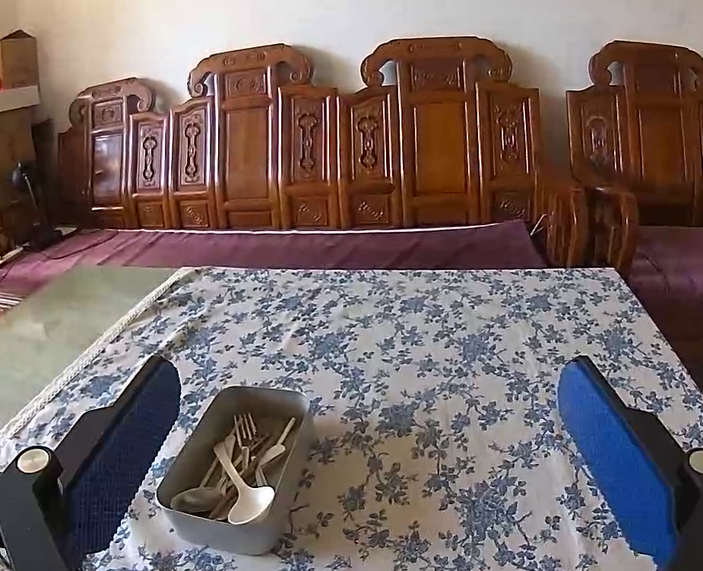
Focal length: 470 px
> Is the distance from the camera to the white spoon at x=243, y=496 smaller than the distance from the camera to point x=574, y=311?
yes
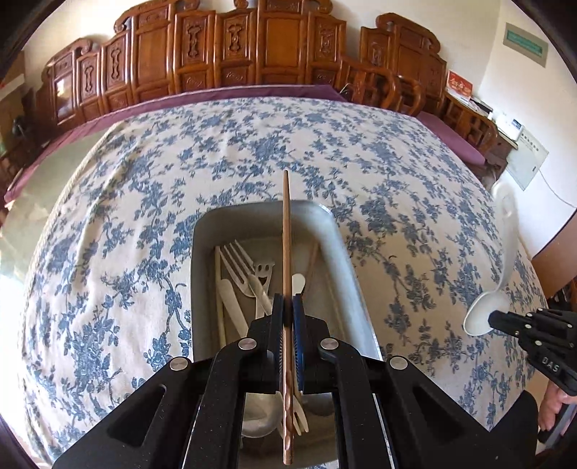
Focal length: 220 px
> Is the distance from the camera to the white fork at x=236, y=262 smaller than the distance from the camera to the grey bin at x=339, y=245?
no
